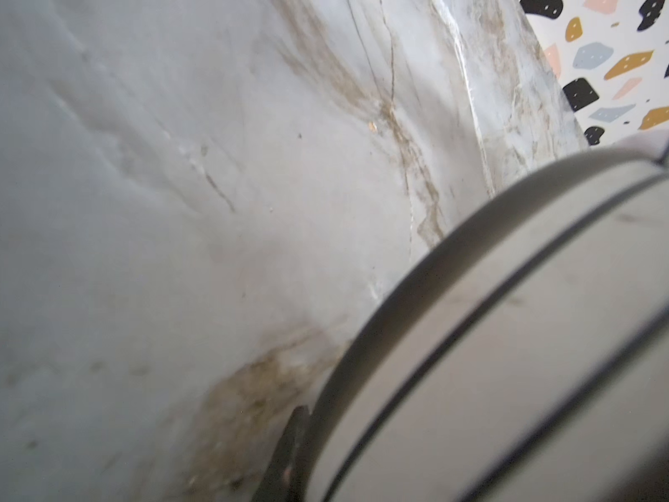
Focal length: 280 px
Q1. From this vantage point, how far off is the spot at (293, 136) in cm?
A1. approximately 10.4 centimeters

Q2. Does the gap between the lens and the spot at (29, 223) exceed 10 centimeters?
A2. nope

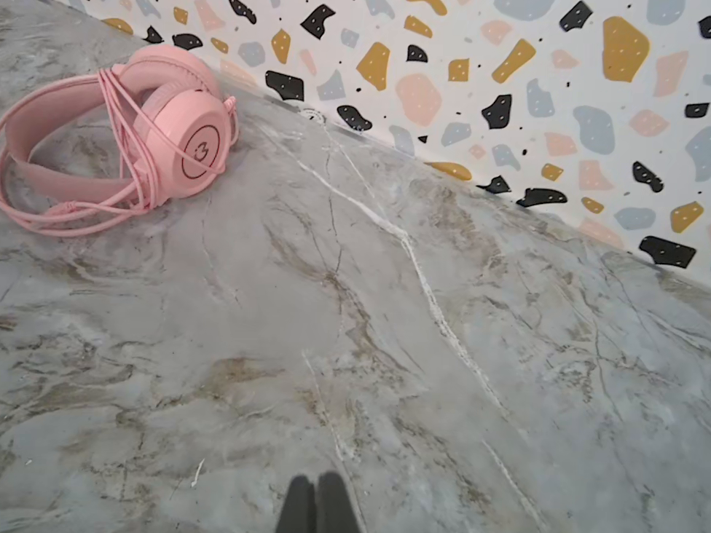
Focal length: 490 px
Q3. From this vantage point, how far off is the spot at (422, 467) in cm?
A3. approximately 39.1 centimeters

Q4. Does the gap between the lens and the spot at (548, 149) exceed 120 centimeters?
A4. nope

